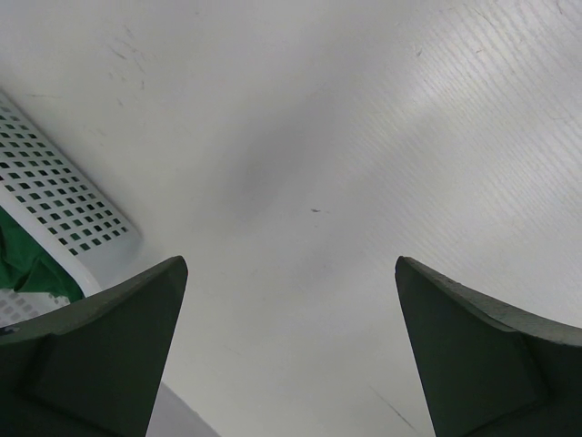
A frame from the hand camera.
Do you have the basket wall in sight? Yep.
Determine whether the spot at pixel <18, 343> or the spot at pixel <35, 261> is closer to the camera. The spot at pixel <18, 343>.
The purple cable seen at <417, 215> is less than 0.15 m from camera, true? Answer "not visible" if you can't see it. not visible
